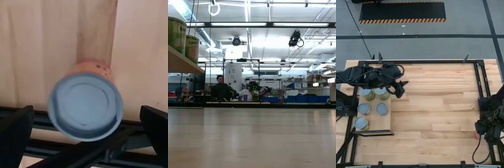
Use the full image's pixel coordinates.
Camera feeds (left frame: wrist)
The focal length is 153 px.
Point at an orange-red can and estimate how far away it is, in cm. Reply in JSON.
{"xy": [86, 103], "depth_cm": 12.4}
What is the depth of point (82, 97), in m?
0.12
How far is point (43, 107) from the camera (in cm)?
22.4
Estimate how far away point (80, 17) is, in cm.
18.1
